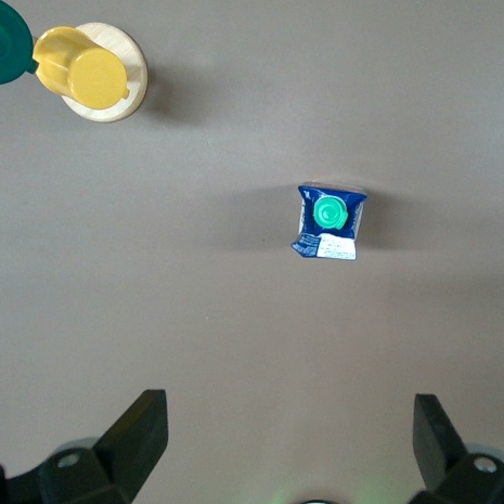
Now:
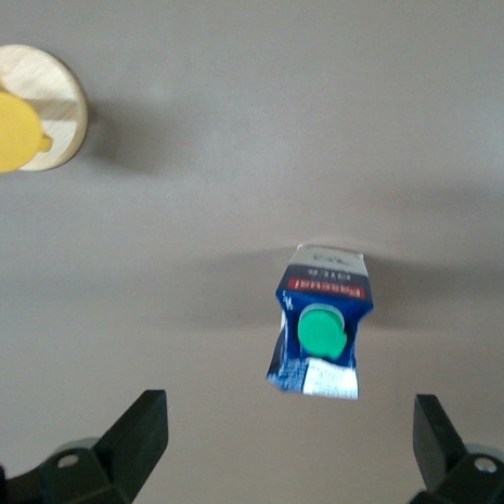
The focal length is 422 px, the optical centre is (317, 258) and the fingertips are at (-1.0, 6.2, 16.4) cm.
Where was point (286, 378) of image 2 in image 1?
[305, 247]
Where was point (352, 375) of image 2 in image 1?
[352, 244]
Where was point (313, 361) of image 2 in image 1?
[324, 235]
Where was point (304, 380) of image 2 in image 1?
[317, 248]
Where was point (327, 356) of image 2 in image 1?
[334, 228]
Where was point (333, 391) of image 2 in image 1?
[338, 255]
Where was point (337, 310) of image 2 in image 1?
[341, 198]
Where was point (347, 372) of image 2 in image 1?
[348, 241]
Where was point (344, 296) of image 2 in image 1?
[345, 190]
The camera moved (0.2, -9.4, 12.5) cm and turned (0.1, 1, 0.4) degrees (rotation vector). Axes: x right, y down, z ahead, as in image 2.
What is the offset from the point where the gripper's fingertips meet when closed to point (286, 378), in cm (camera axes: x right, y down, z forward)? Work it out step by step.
Match in image 1: (305, 247)
Lens distortion: small
Corrected for the turn = (305, 247) rotated by (-0.1, -1, -0.4) degrees = (298, 248)
Shift in y = 248 − 378 = -130 px
Pixels from centre = 248 − 258 = -10 px
Depth = (focal length × move down − pixels from centre × move ahead) ÷ shift = (422 × (-9.4) − (-10) × 12.5) ÷ (-130) = (-3966.8 − (-125)) ÷ (-130) = -3841.8 ÷ (-130) = 29.6 cm
Right of the camera = (x − centre x) × depth ÷ focal length = (286 − 317) × 29.6 ÷ 422 = -2.2 cm
Down from the camera = (y − centre y) × depth ÷ focal length = (378 − 258) × 29.6 ÷ 422 = 8.4 cm
From the fingertips = (right, down, depth) − fingertips = (-2.2, 8.4, 29.6) − (-1.0, 6.2, 16.4) = (-1.2, 2.2, 13.2) cm
Between the fingers? no
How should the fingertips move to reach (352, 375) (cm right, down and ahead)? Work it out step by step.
Match in image 1: (352, 244)
Lens distortion: small
Corrected for the turn = (352, 244) rotated by (-0.1, -1, -0.4) degrees = (344, 245)
Shift in y = 245 − 375 = -130 px
Pixels from centre = 245 − 258 = -13 px
Depth = (focal length × move down − pixels from centre × move ahead) ÷ shift = (422 × (-9.4) − (-13) × 12.5) ÷ (-130) = (-3966.8 − (-162.5)) ÷ (-130) = -3804.3 ÷ (-130) = 29.3 cm
Right of the camera = (x − centre x) × depth ÷ focal length = (352 − 317) × 29.3 ÷ 422 = 2.4 cm
Down from the camera = (y − centre y) × depth ÷ focal length = (375 − 258) × 29.3 ÷ 422 = 8.1 cm
From the fingertips = (right, down, depth) − fingertips = (2.4, 8.1, 29.3) − (-1.0, 6.2, 16.4) = (3.4, 1.9, 12.9) cm
Between the fingers? no
